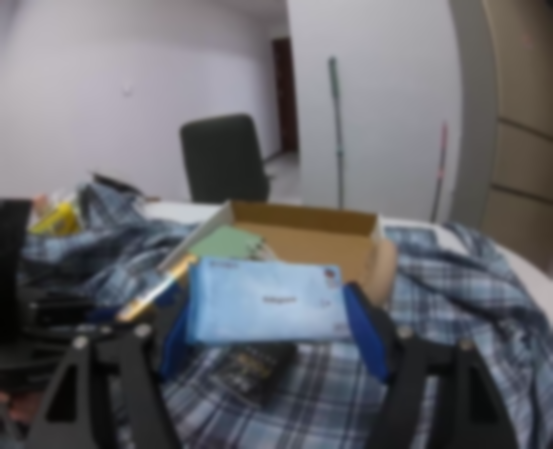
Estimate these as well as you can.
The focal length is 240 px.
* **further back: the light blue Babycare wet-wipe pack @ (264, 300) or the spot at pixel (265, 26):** The spot at pixel (265, 26)
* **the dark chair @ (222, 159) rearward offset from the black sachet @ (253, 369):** 0.872 m
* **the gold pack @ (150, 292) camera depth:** 0.155 m
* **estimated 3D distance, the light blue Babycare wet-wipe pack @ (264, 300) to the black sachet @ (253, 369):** 0.103 m
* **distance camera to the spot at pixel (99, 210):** 0.298 m
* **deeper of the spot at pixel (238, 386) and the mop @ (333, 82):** The mop @ (333, 82)
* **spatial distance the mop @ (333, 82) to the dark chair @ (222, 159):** 0.731 m
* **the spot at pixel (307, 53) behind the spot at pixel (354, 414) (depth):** 0.922 m
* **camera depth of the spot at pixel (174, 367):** 0.067 m
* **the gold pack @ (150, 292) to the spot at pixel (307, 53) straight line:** 1.380 m
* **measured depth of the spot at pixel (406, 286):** 0.248 m
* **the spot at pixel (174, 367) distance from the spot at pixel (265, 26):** 4.570 m
